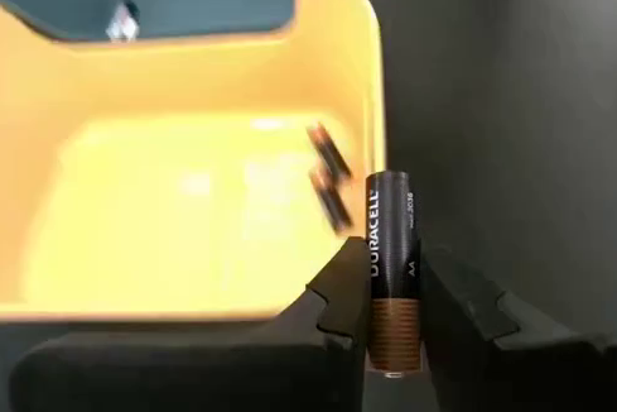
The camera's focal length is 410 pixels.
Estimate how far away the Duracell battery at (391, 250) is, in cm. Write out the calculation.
Physical span ~ 4.8 cm
Opposite edges: (390, 171), (395, 372)
Span in the image = sqrt((395 - 390)**2 + (372 - 171)**2) = 201 px
Depth = focal length * physical span / span in the image = 410 * 4.8 / 201 = 9.8 cm
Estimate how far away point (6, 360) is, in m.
0.25
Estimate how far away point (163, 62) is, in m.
0.28
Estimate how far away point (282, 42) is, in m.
0.27
